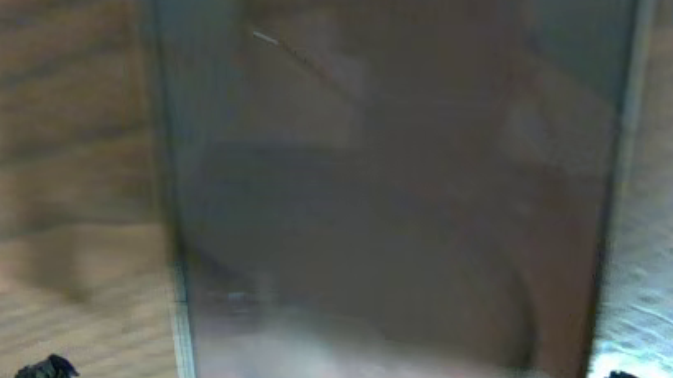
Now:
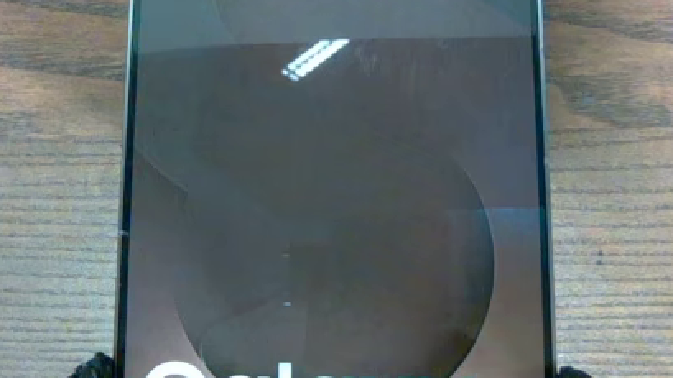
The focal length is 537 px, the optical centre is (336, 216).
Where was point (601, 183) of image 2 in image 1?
out of view
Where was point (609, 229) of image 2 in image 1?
out of view
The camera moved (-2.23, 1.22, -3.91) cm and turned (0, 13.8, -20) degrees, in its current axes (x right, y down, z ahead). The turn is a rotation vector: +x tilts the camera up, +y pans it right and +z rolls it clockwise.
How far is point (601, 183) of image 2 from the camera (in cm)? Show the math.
Same point in image 1: out of view, so can't triangulate
Depth ≈ 14.0 cm
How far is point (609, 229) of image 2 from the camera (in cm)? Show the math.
Same point in image 1: out of view, so can't triangulate
Depth ≈ 14.4 cm
